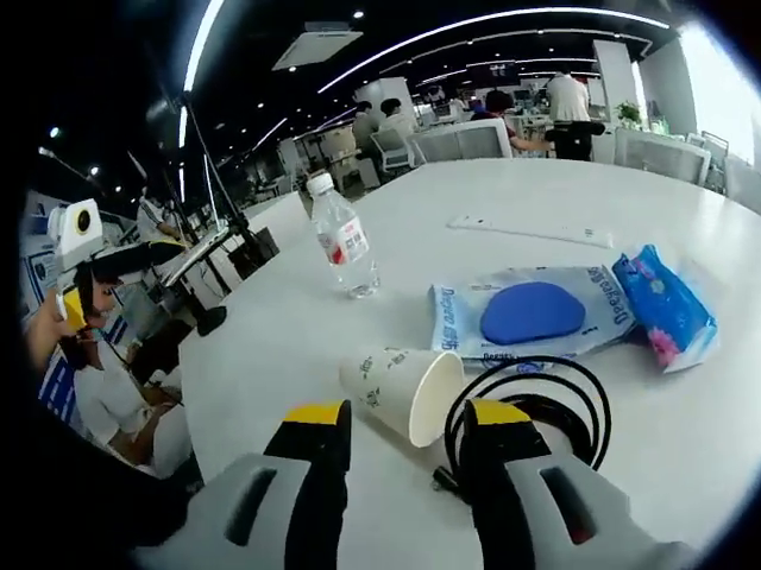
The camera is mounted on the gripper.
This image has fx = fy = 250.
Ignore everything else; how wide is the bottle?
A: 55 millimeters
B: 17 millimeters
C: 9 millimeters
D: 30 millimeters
A
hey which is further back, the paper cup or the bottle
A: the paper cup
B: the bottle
B
